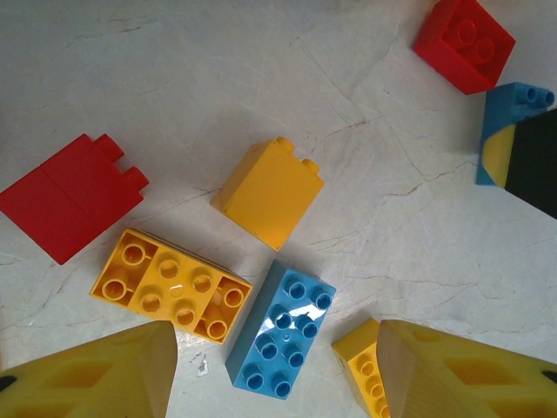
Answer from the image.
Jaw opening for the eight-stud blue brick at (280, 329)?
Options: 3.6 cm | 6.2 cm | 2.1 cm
3.6 cm
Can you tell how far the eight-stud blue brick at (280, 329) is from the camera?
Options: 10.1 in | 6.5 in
6.5 in
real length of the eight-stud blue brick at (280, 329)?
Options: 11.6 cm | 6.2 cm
6.2 cm
